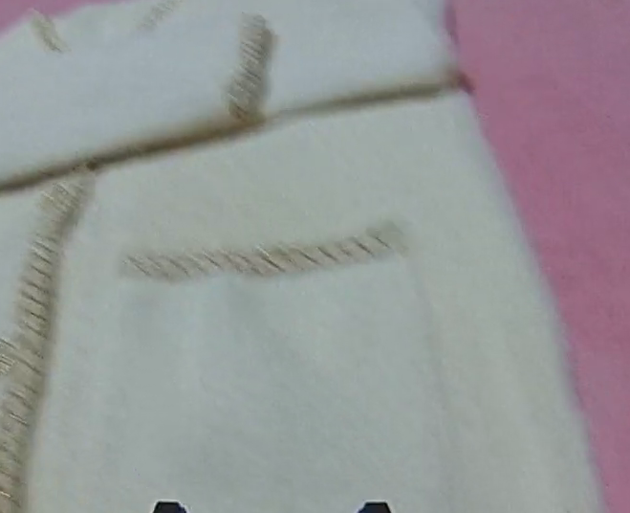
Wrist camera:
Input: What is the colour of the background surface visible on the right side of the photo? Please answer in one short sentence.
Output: The background surface on the right side is pink.
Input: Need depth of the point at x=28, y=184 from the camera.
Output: Maybe 38.8 centimetres.
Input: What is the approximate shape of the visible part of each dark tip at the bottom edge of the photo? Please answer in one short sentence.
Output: The visible part of each dark tip is roughly trapezoidal.
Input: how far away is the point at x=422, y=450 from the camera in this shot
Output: Estimated at 22.7 centimetres.
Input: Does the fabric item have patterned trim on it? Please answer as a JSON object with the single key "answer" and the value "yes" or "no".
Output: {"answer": "yes"}
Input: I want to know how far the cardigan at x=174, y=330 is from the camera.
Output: Close to 27.8 centimetres.
